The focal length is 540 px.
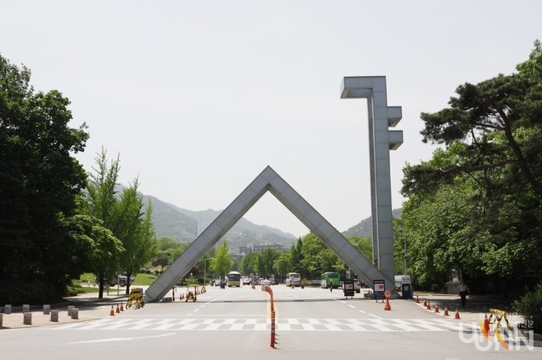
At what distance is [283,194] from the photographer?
1704 inches

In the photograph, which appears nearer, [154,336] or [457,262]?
[154,336]

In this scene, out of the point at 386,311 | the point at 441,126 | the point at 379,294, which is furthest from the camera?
the point at 379,294

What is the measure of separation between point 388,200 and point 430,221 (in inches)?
180

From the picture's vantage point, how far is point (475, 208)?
93.5ft

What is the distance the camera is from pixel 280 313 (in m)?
29.0

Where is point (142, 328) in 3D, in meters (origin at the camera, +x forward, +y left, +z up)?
(21.19, 5.04, -5.83)

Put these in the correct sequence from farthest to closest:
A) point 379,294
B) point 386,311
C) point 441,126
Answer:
1. point 379,294
2. point 386,311
3. point 441,126

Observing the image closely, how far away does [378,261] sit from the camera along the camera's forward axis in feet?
144

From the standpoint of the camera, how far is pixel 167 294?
217 feet

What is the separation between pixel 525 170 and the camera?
71.7ft

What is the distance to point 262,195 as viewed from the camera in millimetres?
45000

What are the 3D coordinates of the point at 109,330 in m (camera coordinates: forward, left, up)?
(20.41, 6.11, -5.70)

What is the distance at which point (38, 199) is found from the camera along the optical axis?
3856 centimetres

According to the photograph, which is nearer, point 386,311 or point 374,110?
point 386,311

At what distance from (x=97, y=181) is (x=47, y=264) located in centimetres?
1481

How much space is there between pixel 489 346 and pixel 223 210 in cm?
2828

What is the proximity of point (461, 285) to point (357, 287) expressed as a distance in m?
32.0

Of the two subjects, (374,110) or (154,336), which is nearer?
(154,336)

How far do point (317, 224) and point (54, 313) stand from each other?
22.7 meters

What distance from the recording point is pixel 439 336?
18.0 metres

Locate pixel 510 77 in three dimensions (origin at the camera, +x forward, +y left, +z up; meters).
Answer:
(21.36, -9.47, 4.08)

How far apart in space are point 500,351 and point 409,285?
1140 inches
